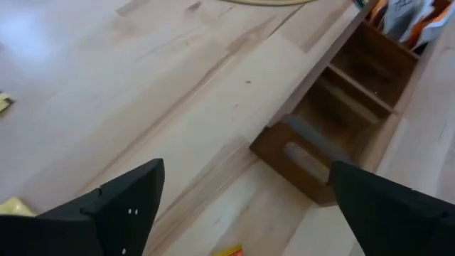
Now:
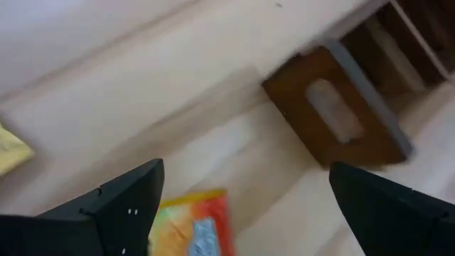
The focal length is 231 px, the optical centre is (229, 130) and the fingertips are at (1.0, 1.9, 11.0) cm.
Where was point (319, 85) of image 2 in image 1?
[291, 146]
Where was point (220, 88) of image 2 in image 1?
[218, 159]
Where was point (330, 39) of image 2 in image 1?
[285, 114]
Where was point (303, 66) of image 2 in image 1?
[275, 135]
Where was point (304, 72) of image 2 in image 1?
[277, 138]
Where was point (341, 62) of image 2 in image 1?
[300, 131]
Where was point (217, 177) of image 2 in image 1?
[232, 234]
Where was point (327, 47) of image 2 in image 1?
[284, 122]
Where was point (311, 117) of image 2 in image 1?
[294, 168]
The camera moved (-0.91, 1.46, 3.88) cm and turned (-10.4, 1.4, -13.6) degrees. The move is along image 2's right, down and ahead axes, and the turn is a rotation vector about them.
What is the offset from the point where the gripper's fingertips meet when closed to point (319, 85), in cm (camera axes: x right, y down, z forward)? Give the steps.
Match in image 1: (291, 146)
Lens distortion: small
Corrected for the turn = (291, 146) rotated by (10.4, -1.4, 13.6) degrees = (284, 118)
Parallax in x = 284 - 319 = -35 px
Pixels from centre = 284 - 229 = 55 px
Depth = (focal length * move right - pixels from centre * move ahead) / parallax = (231 * (-0.91) - 55 * 3.88) / (-35) = (-210.21 - 213.4) / (-35) = -423.61 / (-35) = 12.1 cm
Right of the camera = (x - centre x) * depth / focal length = (319 - 229) * 12.1 / 231 = 4.7 cm
Down from the camera = (y - centre y) * depth / focal length = (85 - 130) * 12.1 / 231 = -2.4 cm
From the fingertips = (right, down, depth) - fingertips = (4.7, -2.4, 12.1) - (1.0, 1.9, 11.0) = (3.7, -4.3, 1.1) cm
Is that point where the fingertips would close? no
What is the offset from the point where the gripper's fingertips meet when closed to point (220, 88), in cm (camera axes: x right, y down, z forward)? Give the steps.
Match in image 1: (218, 159)
Lens distortion: small
Corrected for the turn = (218, 159) rotated by (10.4, -1.4, 13.6) degrees = (211, 113)
Parallax in y = 113 - 88 = 25 px
Pixels from centre = 113 - 130 = -17 px
Depth = (focal length * move down - pixels from centre * move ahead) / parallax = (231 * 1.46 - (-17) * 3.88) / 25 = (337.26 - (-65.96)) / 25 = 403.22 / 25 = 16.1 cm
Right of the camera = (x - centre x) * depth / focal length = (220 - 229) * 16.1 / 231 = -0.6 cm
Down from the camera = (y - centre y) * depth / focal length = (88 - 130) * 16.1 / 231 = -2.9 cm
From the fingertips = (right, down, depth) - fingertips = (-0.6, -2.9, 16.1) - (1.0, 1.9, 11.0) = (-1.6, -4.8, 5.1) cm
Is that point where the fingertips would close? no
